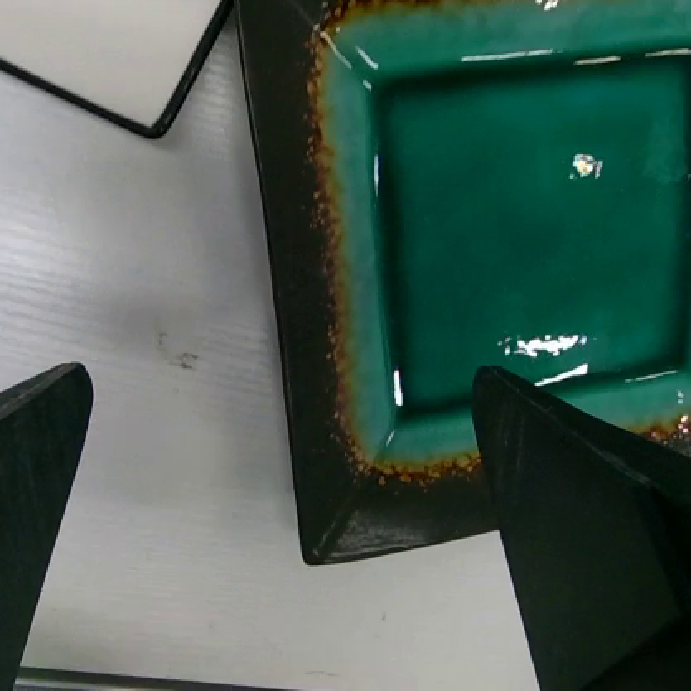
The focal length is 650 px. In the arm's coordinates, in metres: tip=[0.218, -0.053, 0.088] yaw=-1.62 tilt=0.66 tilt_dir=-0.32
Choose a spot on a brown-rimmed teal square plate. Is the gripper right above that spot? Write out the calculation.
Brown-rimmed teal square plate: at (546, 123)
Going straight down, the gripper lands at: (241, 298)
Gap right in the image ≈ 0.101 m
Gap up in the image ≈ 0.059 m
Image right, in the arm's axes = (cos(yaw), sin(yaw)) = (cos(-1.62), sin(-1.62)) = (-0.049, -0.999)
Image up, in the arm's axes = (-sin(yaw), cos(yaw)) = (0.999, -0.049)
Move = gap right × image right + gap up × image up = 0.101 × (-0.049, -0.999) + 0.059 × (0.999, -0.049) = (0.054, -0.104) m
New position = tip + move = (0.218, -0.053) + (0.054, -0.104) = (0.272, -0.157) m
Distance to move = √(0.054² + (-0.104)²) = 0.117 m
Lined up (within 0.02 m)? 0.117 ≥ 0.02, so no
